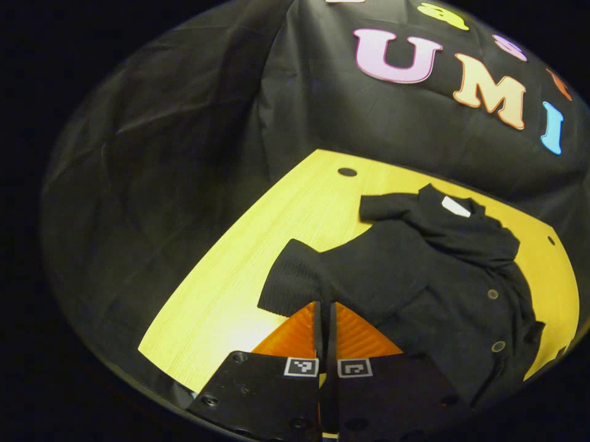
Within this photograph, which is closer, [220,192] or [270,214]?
[270,214]

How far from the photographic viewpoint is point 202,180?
0.558m

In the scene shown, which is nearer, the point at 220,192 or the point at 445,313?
the point at 445,313

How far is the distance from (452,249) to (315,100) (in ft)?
2.300

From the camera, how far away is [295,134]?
0.728 metres

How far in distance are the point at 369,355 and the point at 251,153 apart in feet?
2.612

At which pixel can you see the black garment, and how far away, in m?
[428, 276], 0.203 m

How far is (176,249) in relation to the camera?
52.5cm

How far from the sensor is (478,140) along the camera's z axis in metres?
0.401

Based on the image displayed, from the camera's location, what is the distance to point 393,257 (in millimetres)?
235

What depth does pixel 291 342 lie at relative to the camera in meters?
0.088

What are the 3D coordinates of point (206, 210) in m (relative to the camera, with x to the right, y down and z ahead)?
(-0.305, -0.041, 0.616)

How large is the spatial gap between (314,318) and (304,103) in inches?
30.68

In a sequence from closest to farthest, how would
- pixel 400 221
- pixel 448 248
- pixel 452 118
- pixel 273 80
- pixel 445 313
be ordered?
pixel 445 313 → pixel 448 248 → pixel 400 221 → pixel 452 118 → pixel 273 80

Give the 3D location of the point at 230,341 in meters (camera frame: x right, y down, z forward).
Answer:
(-0.092, 0.173, 0.196)

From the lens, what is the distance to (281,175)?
0.882 m

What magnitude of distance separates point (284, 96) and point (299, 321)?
2.670ft

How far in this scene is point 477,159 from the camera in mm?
446
